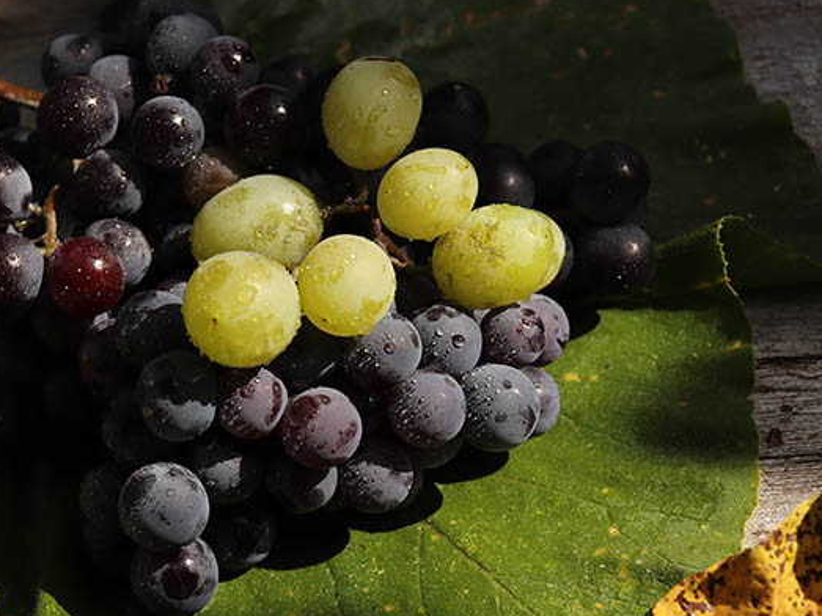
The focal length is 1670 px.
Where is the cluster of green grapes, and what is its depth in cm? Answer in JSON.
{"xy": [351, 263], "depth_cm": 29.1}
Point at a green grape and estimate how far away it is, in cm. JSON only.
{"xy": [260, 220], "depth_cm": 30.1}
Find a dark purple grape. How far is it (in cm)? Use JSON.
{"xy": [161, 10], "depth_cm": 34.7}
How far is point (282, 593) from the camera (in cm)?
31.7
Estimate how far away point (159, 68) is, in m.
0.33
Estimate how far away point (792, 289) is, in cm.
36.1
